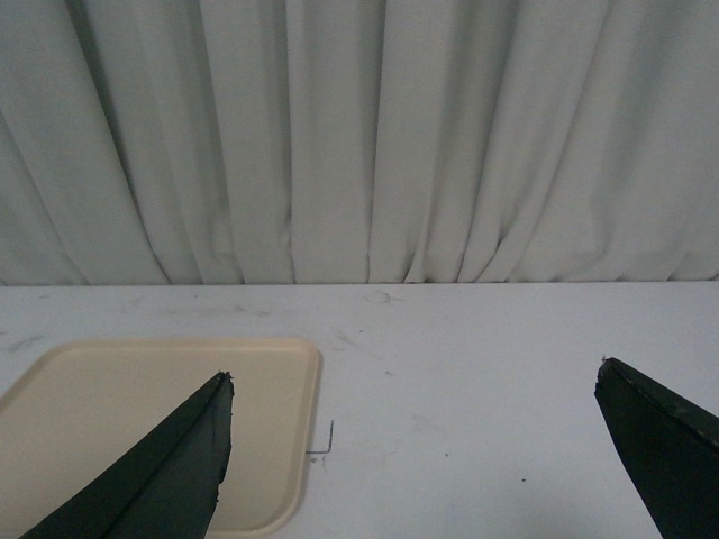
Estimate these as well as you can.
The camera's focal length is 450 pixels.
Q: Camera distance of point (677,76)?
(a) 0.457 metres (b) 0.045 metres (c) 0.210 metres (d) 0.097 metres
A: (a) 0.457 metres
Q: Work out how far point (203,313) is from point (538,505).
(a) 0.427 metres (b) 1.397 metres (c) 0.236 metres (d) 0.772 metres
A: (a) 0.427 metres
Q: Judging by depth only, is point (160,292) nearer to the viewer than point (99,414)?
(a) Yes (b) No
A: (b) No
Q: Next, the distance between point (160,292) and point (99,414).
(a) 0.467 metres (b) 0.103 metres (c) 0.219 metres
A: (c) 0.219 metres
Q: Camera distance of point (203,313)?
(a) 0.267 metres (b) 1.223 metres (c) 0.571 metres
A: (c) 0.571 metres
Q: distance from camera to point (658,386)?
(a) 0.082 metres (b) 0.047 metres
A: (a) 0.082 metres
